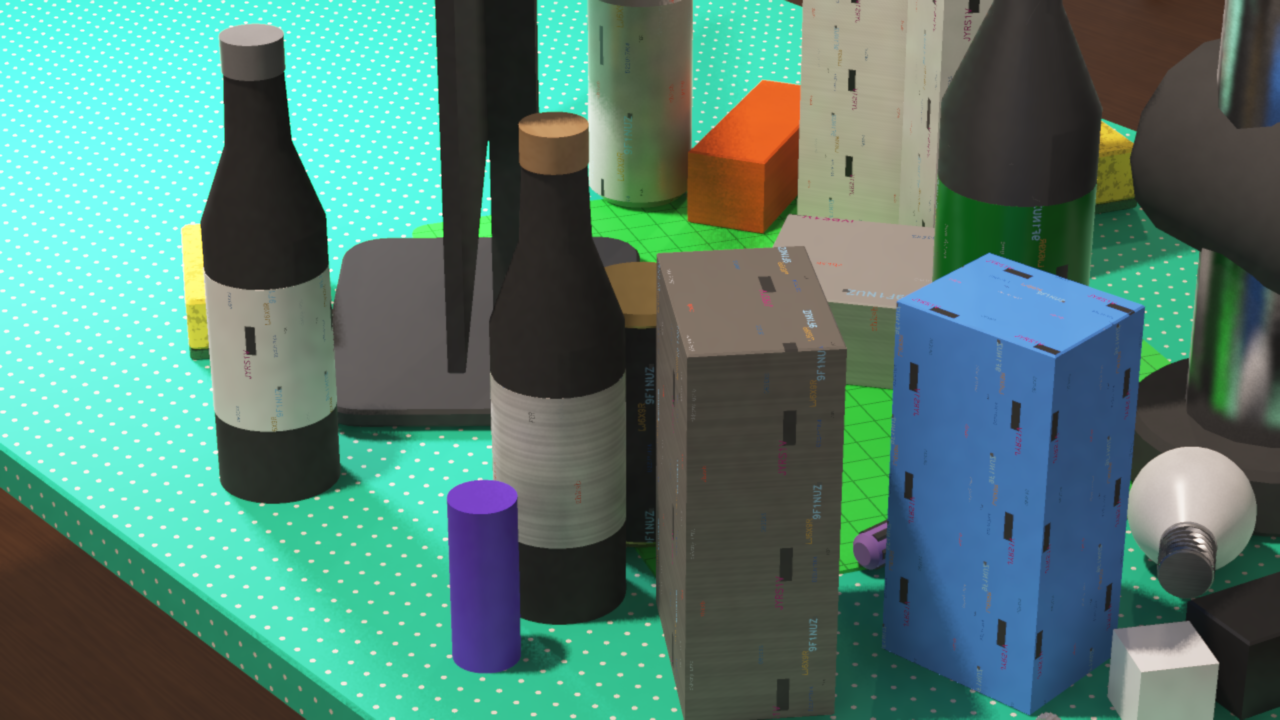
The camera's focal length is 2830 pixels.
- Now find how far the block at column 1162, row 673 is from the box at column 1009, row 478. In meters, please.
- ~0.11 m
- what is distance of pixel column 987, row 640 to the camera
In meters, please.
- ~1.21 m
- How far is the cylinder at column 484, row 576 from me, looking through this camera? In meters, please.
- ~1.22 m
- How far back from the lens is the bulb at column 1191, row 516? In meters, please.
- ~1.28 m
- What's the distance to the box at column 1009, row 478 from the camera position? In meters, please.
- ~1.17 m
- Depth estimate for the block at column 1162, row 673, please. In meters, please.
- ~1.18 m
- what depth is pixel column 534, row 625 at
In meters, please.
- ~1.28 m
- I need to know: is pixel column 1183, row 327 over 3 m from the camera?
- no
